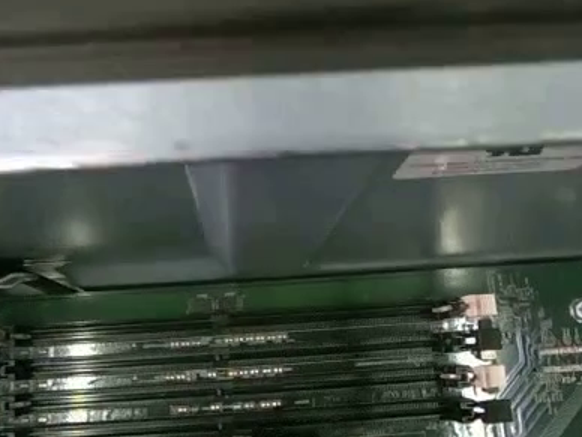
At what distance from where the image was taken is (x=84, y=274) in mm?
179

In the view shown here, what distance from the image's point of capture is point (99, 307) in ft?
0.62

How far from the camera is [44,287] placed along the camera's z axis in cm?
18.4

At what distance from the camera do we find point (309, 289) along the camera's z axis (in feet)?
0.64

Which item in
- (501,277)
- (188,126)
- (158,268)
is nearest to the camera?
(188,126)

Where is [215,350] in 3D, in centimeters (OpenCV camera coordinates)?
(-2.4, 4.2, 18.8)

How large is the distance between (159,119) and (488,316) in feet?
0.52

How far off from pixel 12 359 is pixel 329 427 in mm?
100

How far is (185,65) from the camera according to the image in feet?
0.15

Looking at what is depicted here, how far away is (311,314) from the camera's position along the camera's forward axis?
19.3cm

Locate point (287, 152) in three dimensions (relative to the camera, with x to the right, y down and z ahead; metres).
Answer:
(0.000, -0.005, 0.047)

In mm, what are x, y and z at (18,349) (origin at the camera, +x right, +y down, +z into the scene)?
(-85, 41, 178)

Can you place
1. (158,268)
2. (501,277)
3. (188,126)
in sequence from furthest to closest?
1. (501,277)
2. (158,268)
3. (188,126)

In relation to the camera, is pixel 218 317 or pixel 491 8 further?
pixel 218 317

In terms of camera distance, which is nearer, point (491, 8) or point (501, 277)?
point (491, 8)

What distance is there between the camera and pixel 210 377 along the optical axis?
0.19 meters

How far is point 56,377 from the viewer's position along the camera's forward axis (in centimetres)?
18.1

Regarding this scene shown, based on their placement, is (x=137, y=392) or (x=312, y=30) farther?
(x=137, y=392)

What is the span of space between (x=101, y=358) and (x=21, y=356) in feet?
0.08

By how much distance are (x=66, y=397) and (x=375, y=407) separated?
98mm

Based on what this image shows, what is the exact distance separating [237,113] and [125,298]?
0.503 ft

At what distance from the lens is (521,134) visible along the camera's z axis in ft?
0.16

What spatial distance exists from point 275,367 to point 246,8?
155 millimetres
